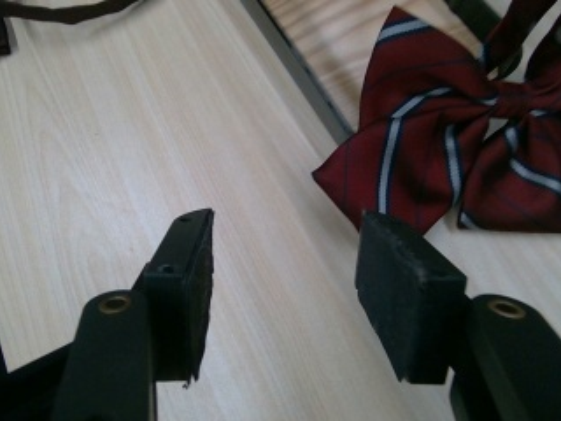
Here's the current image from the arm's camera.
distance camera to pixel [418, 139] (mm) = 184
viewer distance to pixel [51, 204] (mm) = 230
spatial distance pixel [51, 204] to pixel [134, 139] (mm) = 66
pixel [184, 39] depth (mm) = 251
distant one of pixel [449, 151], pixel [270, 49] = pixel [270, 49]
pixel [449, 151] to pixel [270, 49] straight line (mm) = 126
